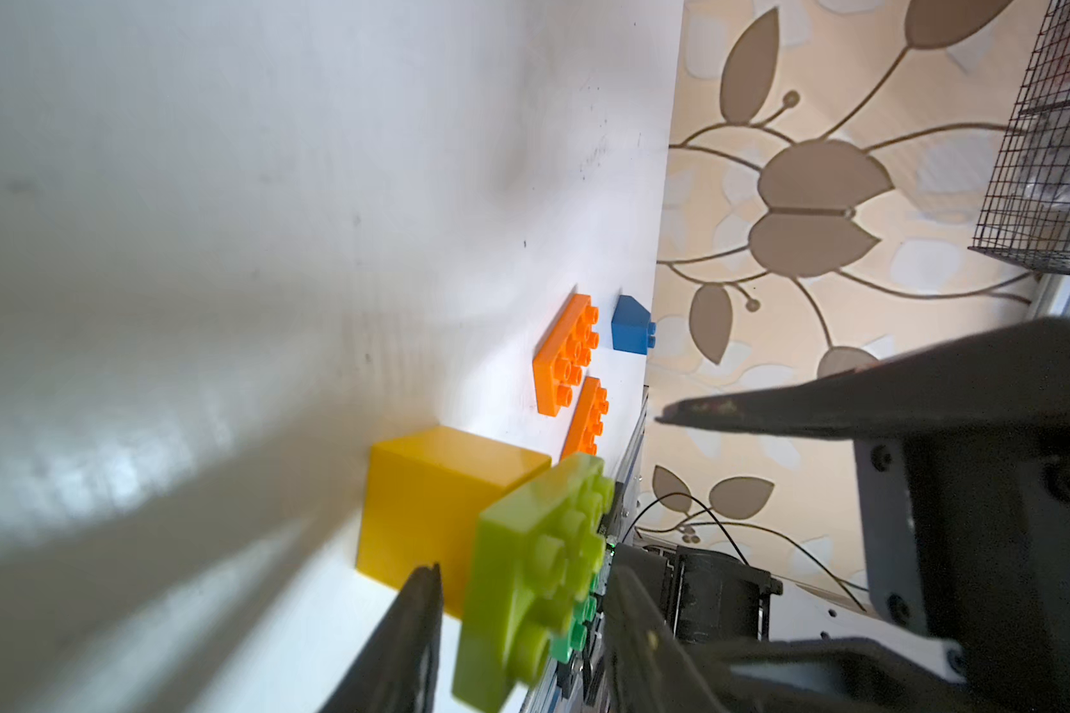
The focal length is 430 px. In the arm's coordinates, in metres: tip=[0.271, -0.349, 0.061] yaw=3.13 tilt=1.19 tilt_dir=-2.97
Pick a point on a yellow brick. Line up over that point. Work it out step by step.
Yellow brick: pixel (430, 504)
Going straight down, the gripper lands at: (466, 570)
Gap right in the picture ≈ 0.001 m
Gap up in the picture ≈ 0.013 m
Picture right, in the arm's axes = (cos(yaw), sin(yaw)) = (cos(3.13), sin(3.13)) = (-1.000, 0.012)
Picture up, in the arm's axes = (-sin(yaw), cos(yaw)) = (-0.012, -1.000)
Move = gap right * picture right + gap up * picture up = 0.001 * (-1.000, 0.012) + 0.013 * (-0.012, -1.000) = (-0.001, -0.013) m
Target = tip + move = (0.271, -0.349) + (-0.001, -0.013) = (0.270, -0.362) m
Distance to move = sqrt((-0.001)^2 + (-0.013)^2) = 0.013 m
Lined up before the move (within 0.02 m)? 0.013 < 0.02, so yes
